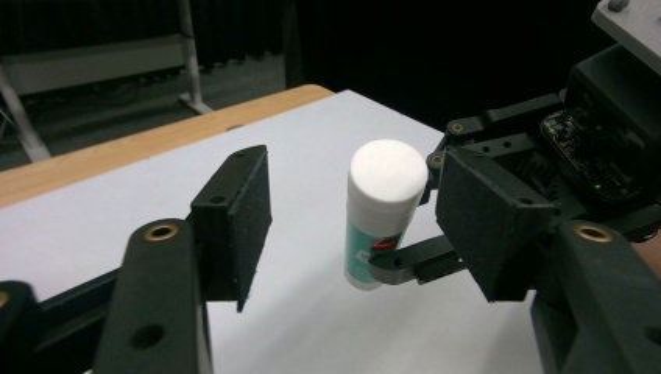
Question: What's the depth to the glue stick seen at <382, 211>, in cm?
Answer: It's about 10.9 cm away.

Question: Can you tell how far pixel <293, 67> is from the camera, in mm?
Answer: 1555 mm, roughly.

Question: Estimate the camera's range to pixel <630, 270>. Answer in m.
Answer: 0.060 m or so.

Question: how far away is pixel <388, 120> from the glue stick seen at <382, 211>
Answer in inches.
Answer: roughly 19.9 in

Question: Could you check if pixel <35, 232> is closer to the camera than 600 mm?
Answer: yep

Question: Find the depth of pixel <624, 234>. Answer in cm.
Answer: That's 12.9 cm.

